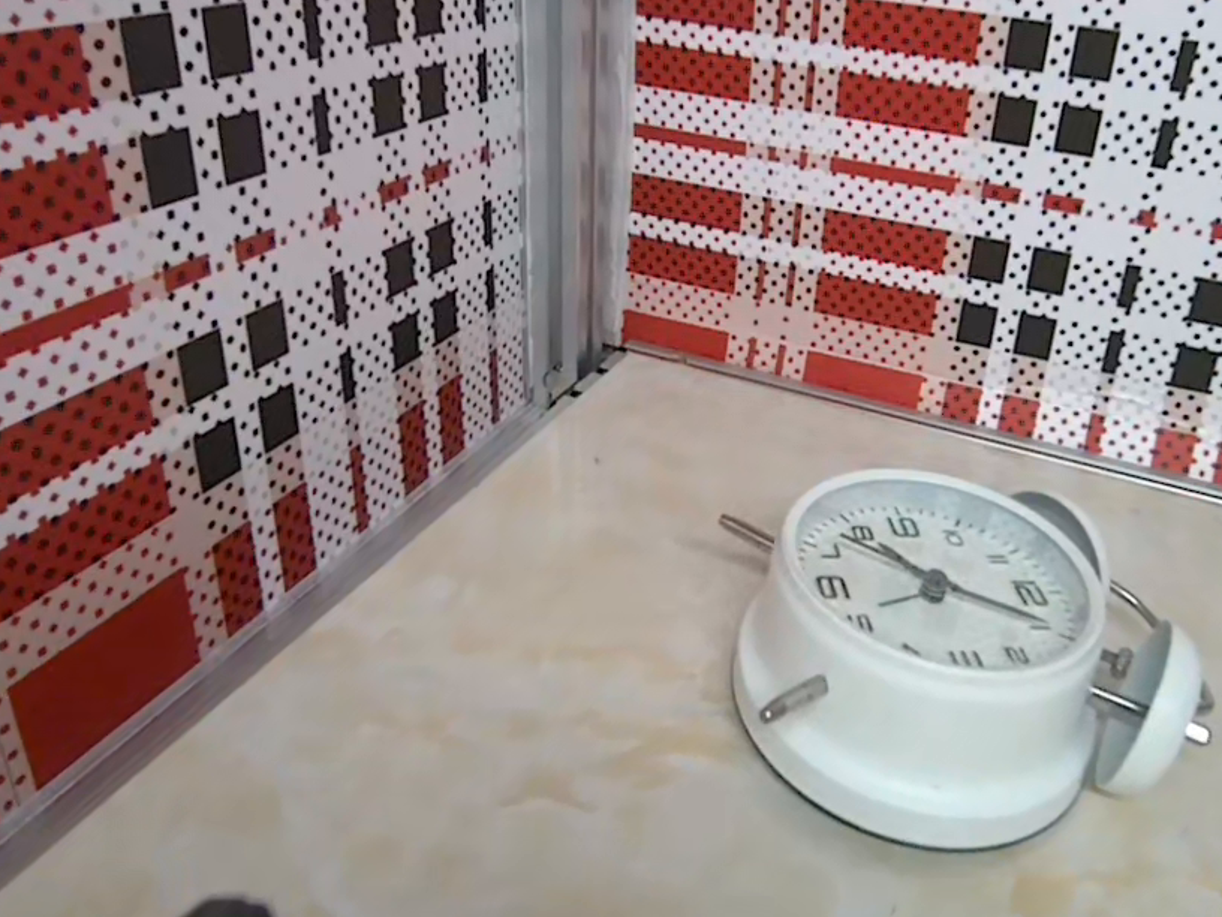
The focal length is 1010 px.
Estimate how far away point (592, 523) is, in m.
0.407
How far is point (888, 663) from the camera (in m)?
0.269
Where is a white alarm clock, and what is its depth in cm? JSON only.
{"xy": [941, 701], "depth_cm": 26.7}
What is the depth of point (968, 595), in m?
0.313
